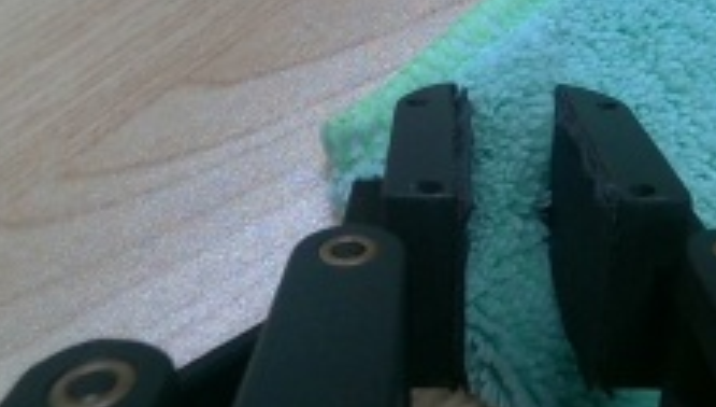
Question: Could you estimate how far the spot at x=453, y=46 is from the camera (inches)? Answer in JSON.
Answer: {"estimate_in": 4.1}

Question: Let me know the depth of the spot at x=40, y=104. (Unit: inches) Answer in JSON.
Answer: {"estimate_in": 4.7}

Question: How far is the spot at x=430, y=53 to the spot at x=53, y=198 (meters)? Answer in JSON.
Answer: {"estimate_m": 0.062}

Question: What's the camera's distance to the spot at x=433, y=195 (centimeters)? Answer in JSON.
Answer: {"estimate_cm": 7.5}

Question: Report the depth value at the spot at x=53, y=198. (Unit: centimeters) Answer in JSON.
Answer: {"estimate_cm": 11.6}

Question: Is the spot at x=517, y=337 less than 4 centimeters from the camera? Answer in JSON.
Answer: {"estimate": false}

